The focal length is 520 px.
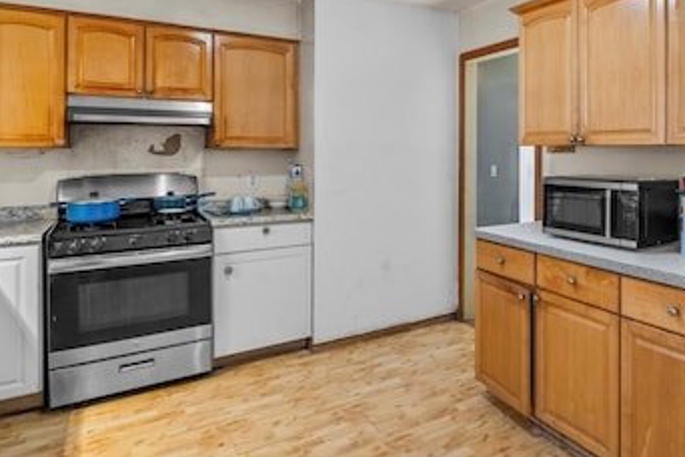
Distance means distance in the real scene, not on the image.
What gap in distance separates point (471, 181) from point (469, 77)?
839 millimetres

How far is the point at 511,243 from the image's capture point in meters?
2.46

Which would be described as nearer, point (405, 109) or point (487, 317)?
point (487, 317)

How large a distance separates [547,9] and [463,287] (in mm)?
2332

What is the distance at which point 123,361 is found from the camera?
127 inches

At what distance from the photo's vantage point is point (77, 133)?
3.56 metres

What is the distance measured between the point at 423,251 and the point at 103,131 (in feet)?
7.54

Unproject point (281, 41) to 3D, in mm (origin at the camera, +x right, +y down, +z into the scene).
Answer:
(-406, -1344, 3680)

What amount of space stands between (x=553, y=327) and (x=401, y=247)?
1733mm

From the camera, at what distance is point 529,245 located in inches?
91.9

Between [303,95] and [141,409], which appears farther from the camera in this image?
[303,95]

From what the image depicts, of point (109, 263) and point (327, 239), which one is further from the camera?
point (327, 239)

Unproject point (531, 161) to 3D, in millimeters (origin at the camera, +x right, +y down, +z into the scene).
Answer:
(1327, -464, 3396)

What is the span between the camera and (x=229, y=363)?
3593mm

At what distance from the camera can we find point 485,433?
2.56 metres

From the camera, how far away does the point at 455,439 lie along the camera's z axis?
255 centimetres

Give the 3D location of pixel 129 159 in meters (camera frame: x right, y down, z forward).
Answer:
(-1.33, -0.49, 3.68)

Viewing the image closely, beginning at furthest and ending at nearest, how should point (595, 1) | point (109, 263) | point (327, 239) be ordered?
point (327, 239) > point (109, 263) > point (595, 1)

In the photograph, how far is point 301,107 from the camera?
12.4 feet

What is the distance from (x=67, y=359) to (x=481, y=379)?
2.14 meters

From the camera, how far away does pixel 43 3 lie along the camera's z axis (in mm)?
3208

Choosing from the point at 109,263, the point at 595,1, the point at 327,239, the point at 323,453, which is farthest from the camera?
the point at 327,239

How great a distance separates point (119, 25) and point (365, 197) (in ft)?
6.13
